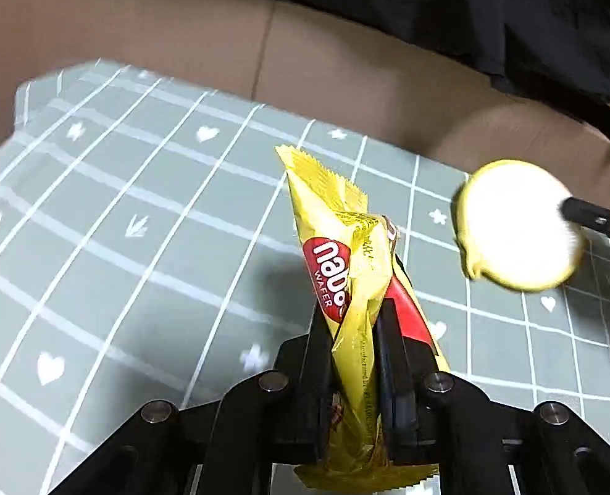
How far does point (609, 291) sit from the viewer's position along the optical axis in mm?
265

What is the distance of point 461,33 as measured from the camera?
0.664ft

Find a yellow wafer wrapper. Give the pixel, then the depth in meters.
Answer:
(340, 259), 0.104 meters

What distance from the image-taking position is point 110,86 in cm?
28.4

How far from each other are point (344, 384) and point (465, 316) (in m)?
0.16

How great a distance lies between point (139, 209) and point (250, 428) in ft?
0.61

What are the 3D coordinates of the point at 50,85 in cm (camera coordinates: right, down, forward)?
(-28.2, -16.1, 31.5)

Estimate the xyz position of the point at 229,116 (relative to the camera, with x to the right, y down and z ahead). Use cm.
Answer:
(-6.2, -10.4, 29.0)

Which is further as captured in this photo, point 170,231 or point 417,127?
point 417,127

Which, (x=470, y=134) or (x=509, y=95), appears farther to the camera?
(x=470, y=134)

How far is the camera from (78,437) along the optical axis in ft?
0.44

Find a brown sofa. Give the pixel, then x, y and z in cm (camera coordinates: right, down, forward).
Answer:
(154, 25), at (-14.2, -19.2, 28.0)

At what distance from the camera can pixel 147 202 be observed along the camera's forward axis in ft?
0.73

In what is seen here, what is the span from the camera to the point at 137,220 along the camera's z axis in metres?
0.21

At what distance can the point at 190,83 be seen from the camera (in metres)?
0.31

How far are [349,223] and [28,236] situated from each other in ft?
0.65

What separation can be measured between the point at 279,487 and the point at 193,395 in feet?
0.18

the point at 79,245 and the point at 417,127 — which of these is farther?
the point at 417,127

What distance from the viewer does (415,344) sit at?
9.5cm

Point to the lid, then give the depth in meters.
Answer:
[518,223], 0.248 meters
